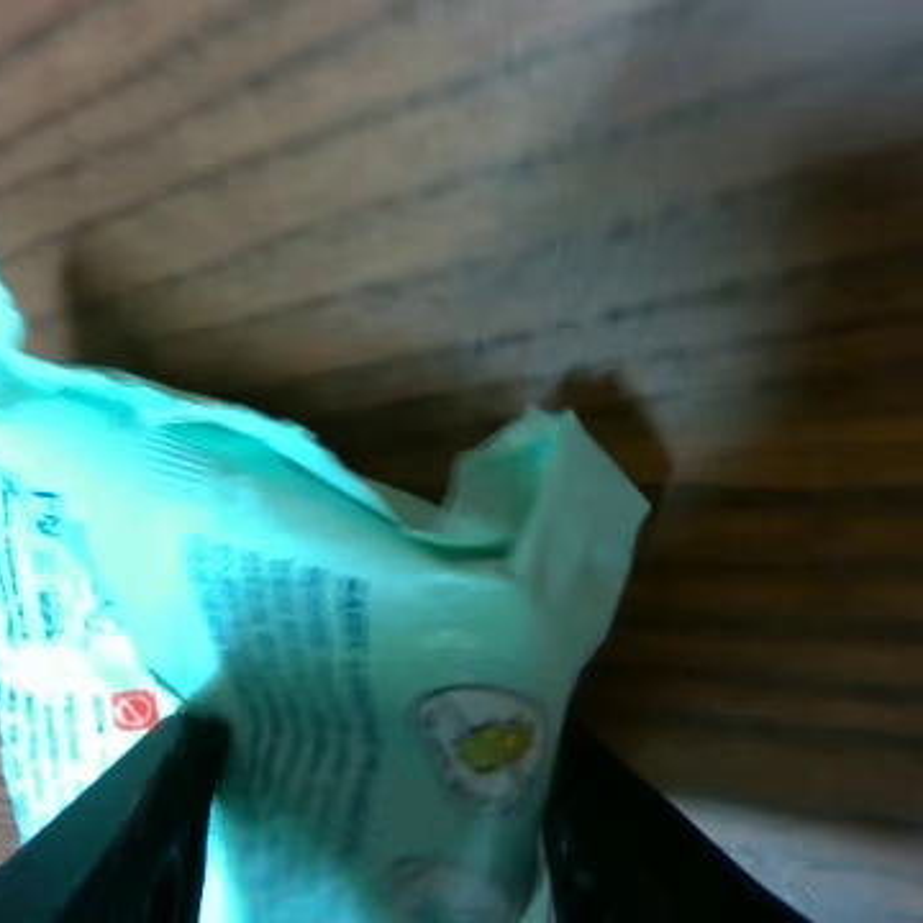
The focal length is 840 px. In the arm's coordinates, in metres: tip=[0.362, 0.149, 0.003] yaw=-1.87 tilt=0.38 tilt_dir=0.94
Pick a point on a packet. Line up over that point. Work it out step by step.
Packet: pixel (219, 578)
Going straight down, the gripper lands at: (383, 762)
Offset right in the image ~ -0.014 m
Offset up in the image ~ 0.025 m
Image right, in the arm's axes = (cos(yaw), sin(yaw)) = (cos(-1.87), sin(-1.87)) = (-0.295, -0.956)
Image up, in the arm's axes = (-sin(yaw), cos(yaw)) = (0.956, -0.295)
Move = offset right * image right + offset up * image up = -0.014 * (-0.295, -0.956) + 0.025 * (0.956, -0.295) = (0.028, 0.006) m
Target = tip + move = (0.362, 0.149) + (0.028, 0.006) = (0.390, 0.155) m
Length of the move = sqrt(0.028**2 + 0.006**2) = 0.029 m
Lined up already (within 0.02 m)? 0.029 >= 0.02, so no
